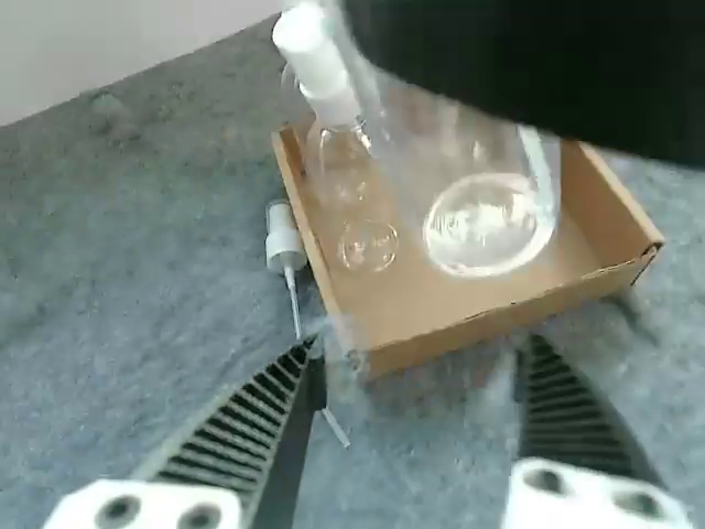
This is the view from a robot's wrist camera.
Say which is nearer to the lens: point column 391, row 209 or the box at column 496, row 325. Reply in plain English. That's the box at column 496, row 325.
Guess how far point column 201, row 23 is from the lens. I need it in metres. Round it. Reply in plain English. Maybe 0.40 metres.
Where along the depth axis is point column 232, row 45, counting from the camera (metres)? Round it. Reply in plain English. That's 0.41 metres.
